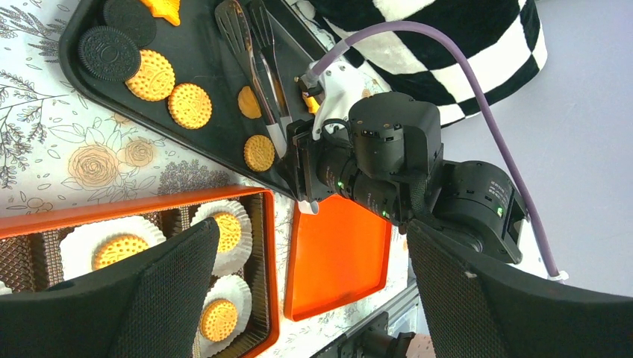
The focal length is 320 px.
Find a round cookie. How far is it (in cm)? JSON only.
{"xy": [150, 85], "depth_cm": 31.0}
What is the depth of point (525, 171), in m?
0.758
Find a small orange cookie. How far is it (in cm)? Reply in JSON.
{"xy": [218, 322], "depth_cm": 38.3}
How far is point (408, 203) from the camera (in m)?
0.277
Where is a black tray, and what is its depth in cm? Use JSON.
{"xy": [192, 45], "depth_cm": 35.3}
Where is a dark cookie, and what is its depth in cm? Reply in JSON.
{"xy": [108, 50], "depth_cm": 27.3}
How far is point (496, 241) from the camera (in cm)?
24.8
